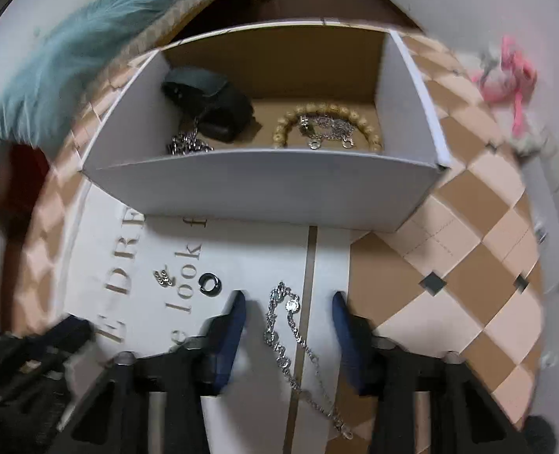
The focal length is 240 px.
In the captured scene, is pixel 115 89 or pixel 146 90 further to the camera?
pixel 115 89

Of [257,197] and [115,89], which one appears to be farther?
[115,89]

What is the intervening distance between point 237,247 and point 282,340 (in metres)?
0.061

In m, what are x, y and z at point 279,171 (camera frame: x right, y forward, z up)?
(0.000, 0.092, 0.021)

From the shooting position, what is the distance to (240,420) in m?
0.106

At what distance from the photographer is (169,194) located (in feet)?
0.404

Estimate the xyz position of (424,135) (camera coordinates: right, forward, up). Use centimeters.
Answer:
(6.0, 8.2, 3.9)

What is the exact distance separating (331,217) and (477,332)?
122 millimetres

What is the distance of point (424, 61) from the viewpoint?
194mm

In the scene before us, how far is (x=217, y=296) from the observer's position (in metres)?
0.135

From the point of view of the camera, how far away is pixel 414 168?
7.4 centimetres

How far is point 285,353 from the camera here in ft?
0.391

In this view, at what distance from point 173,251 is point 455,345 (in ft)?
0.624

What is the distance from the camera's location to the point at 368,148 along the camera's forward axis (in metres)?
0.154

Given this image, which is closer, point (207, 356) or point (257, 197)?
point (207, 356)

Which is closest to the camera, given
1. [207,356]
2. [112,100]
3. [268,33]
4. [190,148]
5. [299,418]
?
[207,356]

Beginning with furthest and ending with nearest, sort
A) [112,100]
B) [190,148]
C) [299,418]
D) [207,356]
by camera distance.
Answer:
1. [112,100]
2. [190,148]
3. [299,418]
4. [207,356]

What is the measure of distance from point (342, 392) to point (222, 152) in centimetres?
13.2

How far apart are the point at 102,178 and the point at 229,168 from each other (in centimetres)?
8.3

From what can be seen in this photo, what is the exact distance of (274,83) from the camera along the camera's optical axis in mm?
171

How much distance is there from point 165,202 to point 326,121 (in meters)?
0.126

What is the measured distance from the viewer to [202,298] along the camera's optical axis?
13.6 centimetres

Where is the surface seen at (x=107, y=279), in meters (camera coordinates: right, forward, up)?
(-0.134, 0.150, -0.039)
